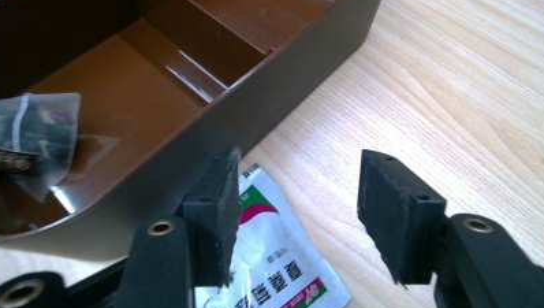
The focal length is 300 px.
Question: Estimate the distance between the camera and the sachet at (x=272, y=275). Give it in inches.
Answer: ~5.0 in

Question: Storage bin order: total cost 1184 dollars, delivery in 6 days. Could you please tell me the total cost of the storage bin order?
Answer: The total cost of the order is 1184 dollars.

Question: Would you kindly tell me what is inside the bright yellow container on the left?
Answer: The container on the left is actually brown rather than bright yellow, and it holds a clear plastic packet with dark contents.

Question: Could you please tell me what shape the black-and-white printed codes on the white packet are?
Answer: The printed codes are square.

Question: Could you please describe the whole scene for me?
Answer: A black two-fingered gripper is held open above a pale wood-grain surface, with a white packet with pink and green printing near its left finger. To the left is a brown open container with a clear plastic packet inside it.

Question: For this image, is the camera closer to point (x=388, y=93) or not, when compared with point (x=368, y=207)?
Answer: No

